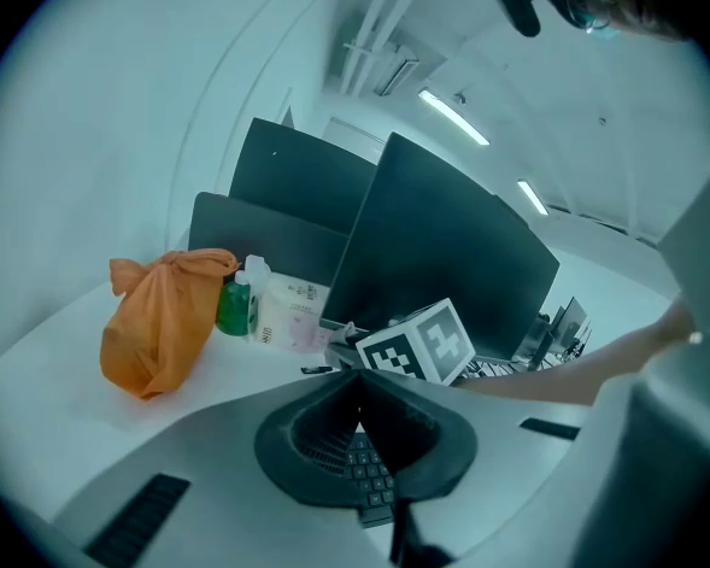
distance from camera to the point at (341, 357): 0.25 m
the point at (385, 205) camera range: 0.25 m
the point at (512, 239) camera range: 0.29 m
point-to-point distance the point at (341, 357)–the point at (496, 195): 0.38 m
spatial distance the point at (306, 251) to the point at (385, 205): 0.21 m
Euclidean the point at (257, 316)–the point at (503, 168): 4.67 m
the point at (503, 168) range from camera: 2.71 m
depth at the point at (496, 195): 0.26 m
